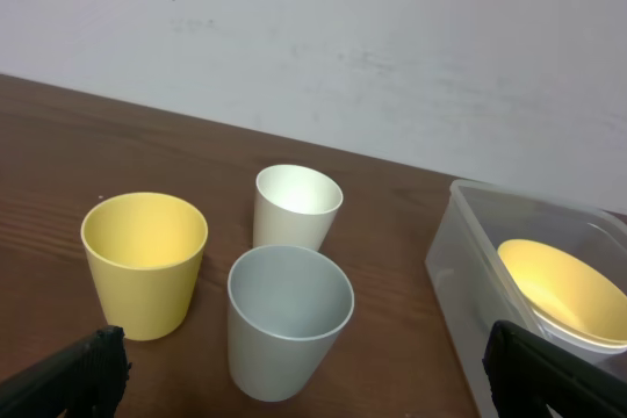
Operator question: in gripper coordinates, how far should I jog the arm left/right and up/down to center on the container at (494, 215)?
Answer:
In the gripper frame, pointing the fingers straight at the container at (494, 215) calls for a shift of 19.7 cm to the right and 9.9 cm down.
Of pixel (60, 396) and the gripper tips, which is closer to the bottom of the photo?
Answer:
Pixel (60, 396) is nearer the bottom of the photo than the gripper tips.
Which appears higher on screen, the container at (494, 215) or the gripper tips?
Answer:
The container at (494, 215) is higher in the picture.
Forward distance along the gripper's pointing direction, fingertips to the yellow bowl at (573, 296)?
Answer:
The approach-axis offset between the TCP and the yellow bowl at (573, 296) is 21.2 cm.
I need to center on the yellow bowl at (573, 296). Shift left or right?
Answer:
Relative to the end effector, the yellow bowl at (573, 296) falls on the right.
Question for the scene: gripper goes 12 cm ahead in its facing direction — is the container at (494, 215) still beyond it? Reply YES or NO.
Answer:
YES.
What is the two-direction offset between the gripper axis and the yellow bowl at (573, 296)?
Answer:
In gripper coordinates, pointing the fingers straight at the yellow bowl at (573, 296) calls for a shift of 26.1 cm to the right and 15.8 cm down.
